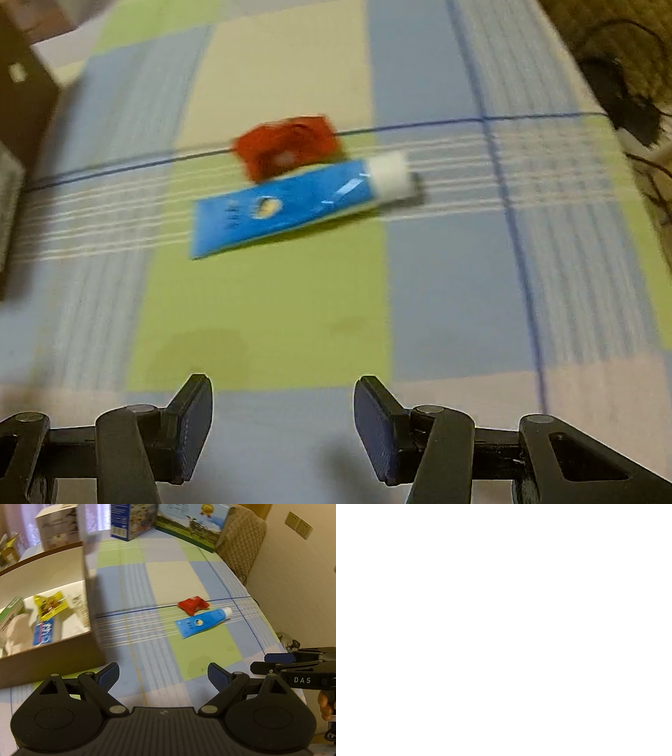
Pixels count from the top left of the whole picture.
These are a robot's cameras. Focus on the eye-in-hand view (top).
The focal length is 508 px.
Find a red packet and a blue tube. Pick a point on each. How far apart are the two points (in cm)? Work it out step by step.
Red packet: at (289, 142), depth ≈ 30.8 cm
Blue tube: at (284, 207), depth ≈ 29.5 cm
Difference in the image plane ≈ 4.3 cm
Depth difference = 30.8 − 29.5 = 1.3 cm
Straight-line distance = √(difference in the image plane² + depth difference²) = √(4.3² + 1.3²) = 4.5 cm
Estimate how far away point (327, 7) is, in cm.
40.2
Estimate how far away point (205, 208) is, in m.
0.32
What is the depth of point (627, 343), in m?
0.21
